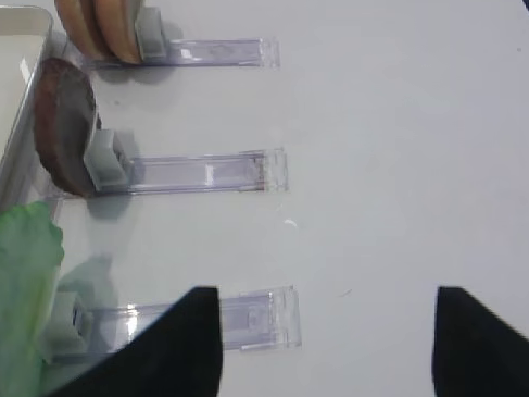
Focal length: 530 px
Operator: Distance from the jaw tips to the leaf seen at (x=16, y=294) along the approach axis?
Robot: ~12.7 centimetres
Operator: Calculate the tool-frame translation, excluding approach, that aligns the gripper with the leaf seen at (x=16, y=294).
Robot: Left: 15.3 centimetres and down: 6.7 centimetres
